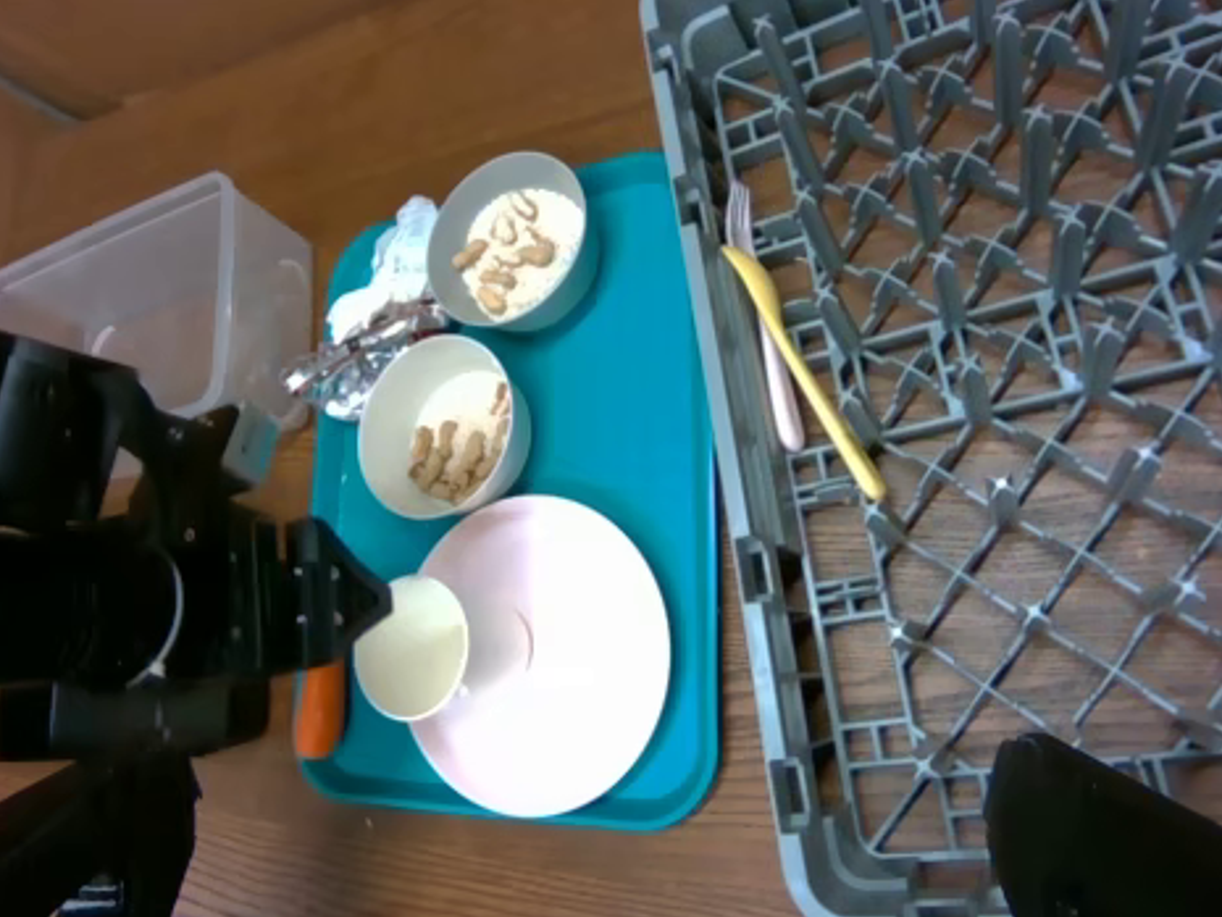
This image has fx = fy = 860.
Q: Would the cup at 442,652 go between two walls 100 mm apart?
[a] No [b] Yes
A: b
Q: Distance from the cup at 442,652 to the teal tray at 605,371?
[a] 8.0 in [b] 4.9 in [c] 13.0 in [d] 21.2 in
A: a
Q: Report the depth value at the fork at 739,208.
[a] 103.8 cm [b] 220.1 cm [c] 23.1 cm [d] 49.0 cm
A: d
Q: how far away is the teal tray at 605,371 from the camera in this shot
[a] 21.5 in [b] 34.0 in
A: a
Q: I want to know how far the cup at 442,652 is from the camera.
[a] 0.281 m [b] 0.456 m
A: b
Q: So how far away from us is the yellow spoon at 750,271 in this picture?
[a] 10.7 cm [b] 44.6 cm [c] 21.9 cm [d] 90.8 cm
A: b
